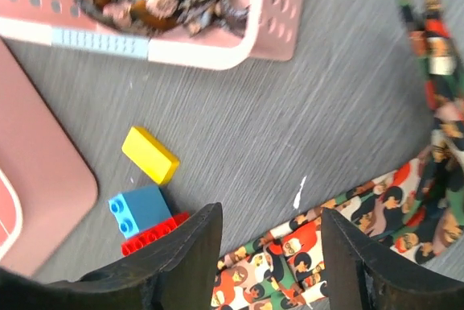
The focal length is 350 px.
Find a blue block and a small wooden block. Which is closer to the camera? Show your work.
Blue block: pixel (140, 210), depth: about 26.1 cm
Small wooden block: pixel (157, 162), depth: about 29.0 cm
Comparison: 26.1 < 29.0
Closer: blue block
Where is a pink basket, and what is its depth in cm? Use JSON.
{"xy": [34, 14], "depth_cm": 24.5}
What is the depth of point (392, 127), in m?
0.228
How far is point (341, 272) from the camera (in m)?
0.099
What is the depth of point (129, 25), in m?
0.242
